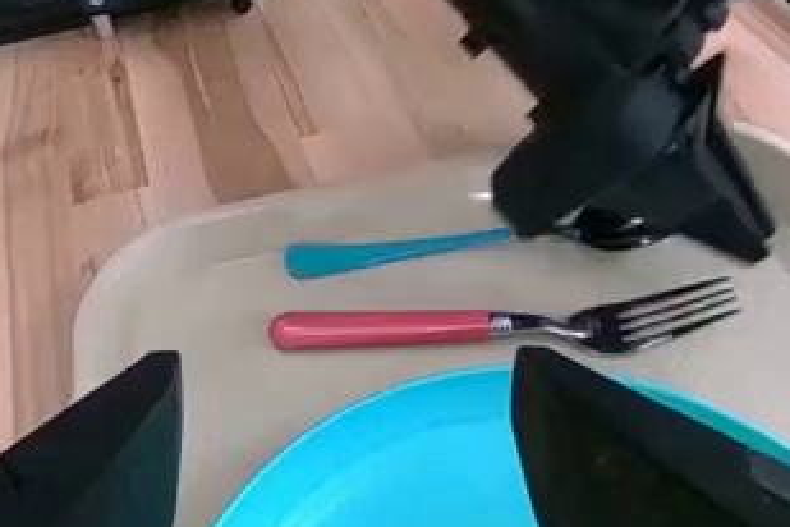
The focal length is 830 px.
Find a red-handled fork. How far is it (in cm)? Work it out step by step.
Pixel: (640, 323)
Endpoints: (277, 347), (736, 309)
Size in pixels = √((736 − 277)² + (347 − 309)²) = 461 px
Real size ≈ 19.8 cm
Distance from the camera = focal length × real size ÷ size in pixels = 830 × 19.8 ÷ 461 = 35.6 cm
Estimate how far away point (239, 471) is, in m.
0.331
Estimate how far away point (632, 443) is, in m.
0.076
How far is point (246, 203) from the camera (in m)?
0.410
